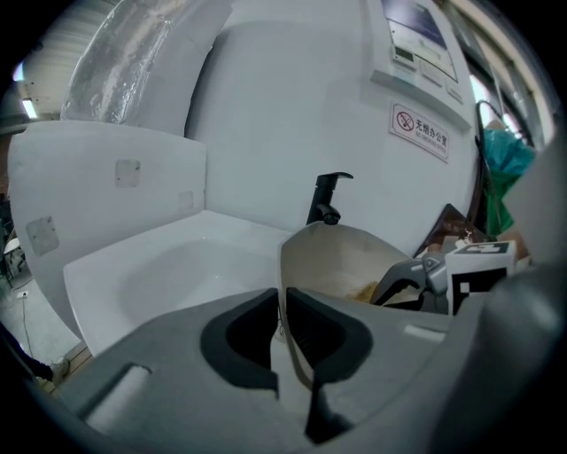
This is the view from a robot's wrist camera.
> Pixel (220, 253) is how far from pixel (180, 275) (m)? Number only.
0.095
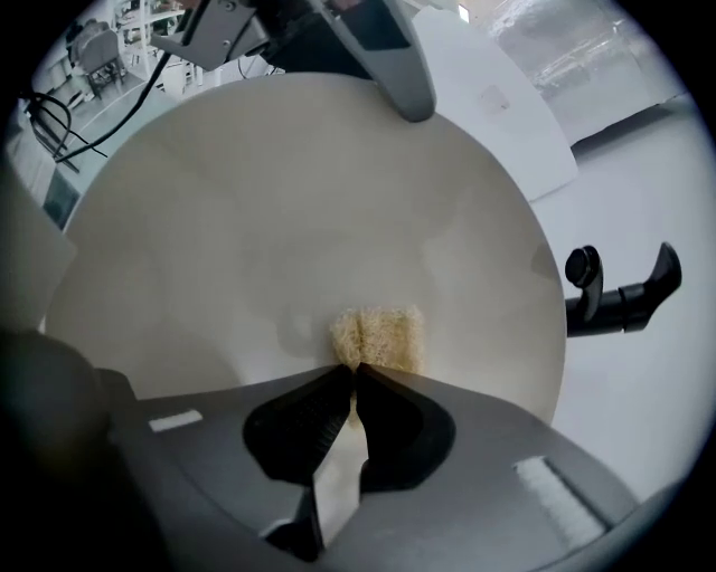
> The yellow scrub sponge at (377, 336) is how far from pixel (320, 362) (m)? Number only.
0.042
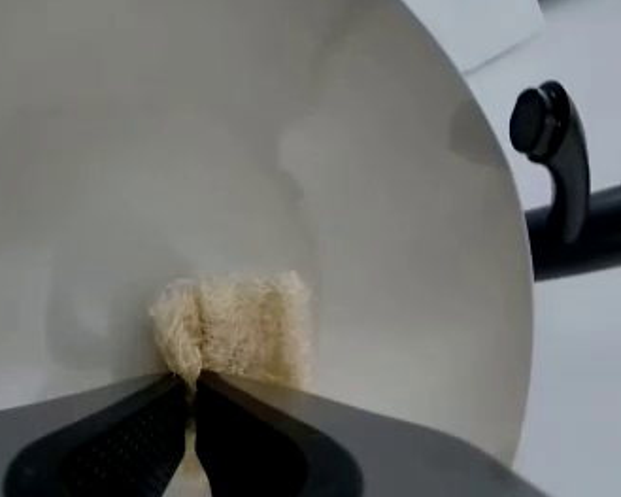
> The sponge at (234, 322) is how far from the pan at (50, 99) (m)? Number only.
0.111
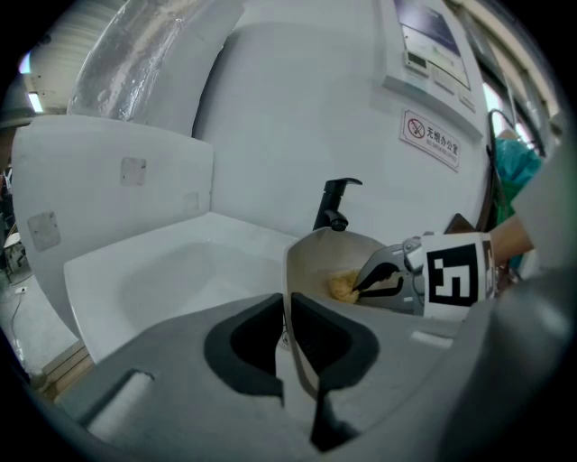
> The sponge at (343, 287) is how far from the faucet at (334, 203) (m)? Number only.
0.162
